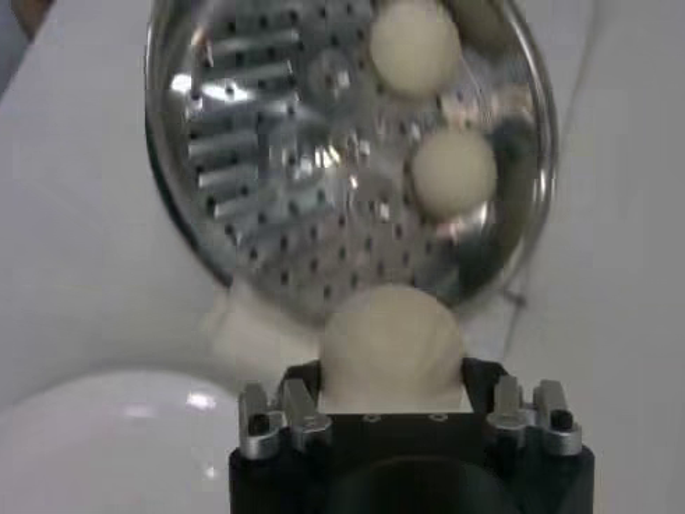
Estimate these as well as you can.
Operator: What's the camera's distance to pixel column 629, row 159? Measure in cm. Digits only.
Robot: 53.5
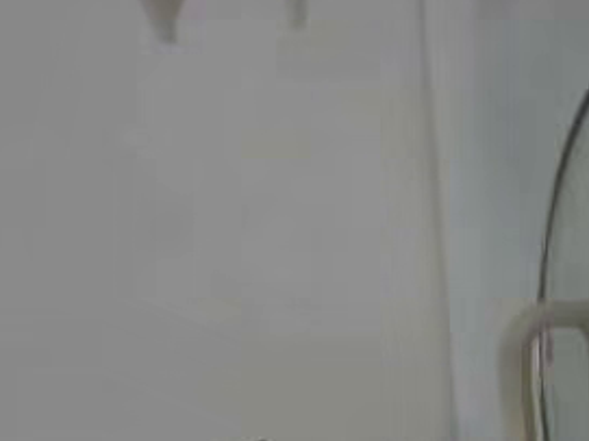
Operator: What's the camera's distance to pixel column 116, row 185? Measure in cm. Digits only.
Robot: 61.1
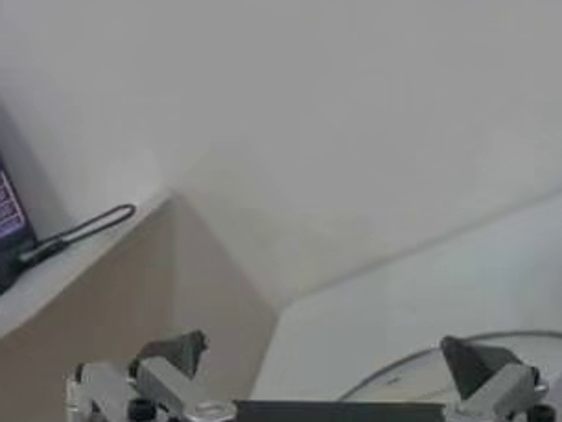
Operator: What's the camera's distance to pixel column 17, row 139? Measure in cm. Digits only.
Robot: 78.0
